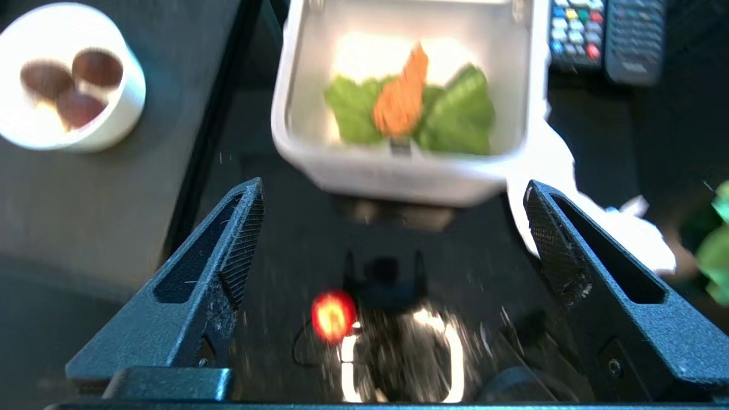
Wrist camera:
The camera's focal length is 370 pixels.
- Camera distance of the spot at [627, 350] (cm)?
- 7.3 cm.
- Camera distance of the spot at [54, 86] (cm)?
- 31.8 cm.
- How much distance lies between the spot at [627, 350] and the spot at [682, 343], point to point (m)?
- 0.009 m.
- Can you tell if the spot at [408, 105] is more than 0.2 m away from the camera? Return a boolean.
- True
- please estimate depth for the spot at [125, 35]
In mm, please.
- 355 mm.
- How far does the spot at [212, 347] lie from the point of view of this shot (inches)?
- 3.1 in.
